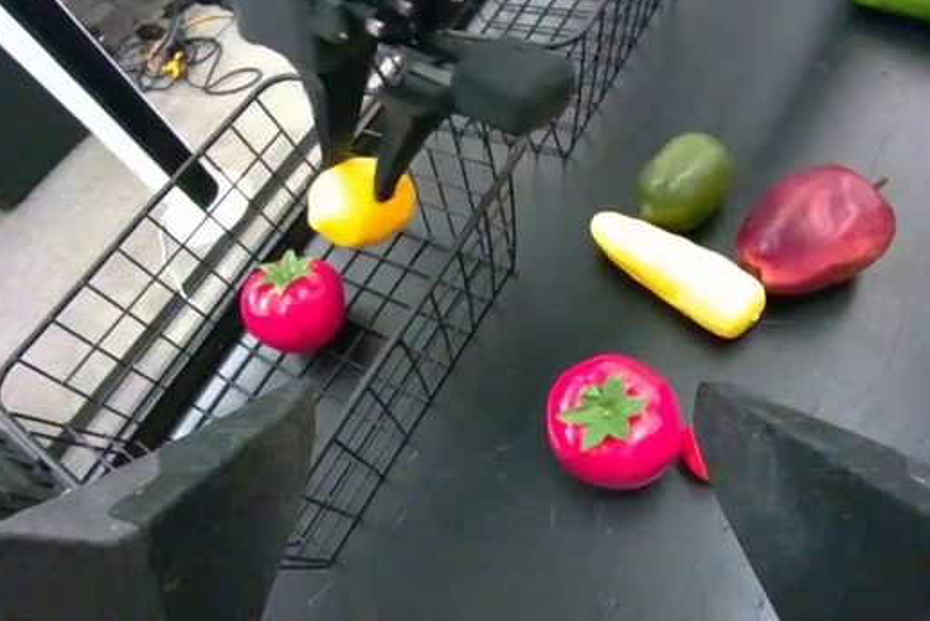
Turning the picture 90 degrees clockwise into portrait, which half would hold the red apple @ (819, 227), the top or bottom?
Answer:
Bottom.
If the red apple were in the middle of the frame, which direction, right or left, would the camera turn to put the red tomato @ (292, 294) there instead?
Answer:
Left.
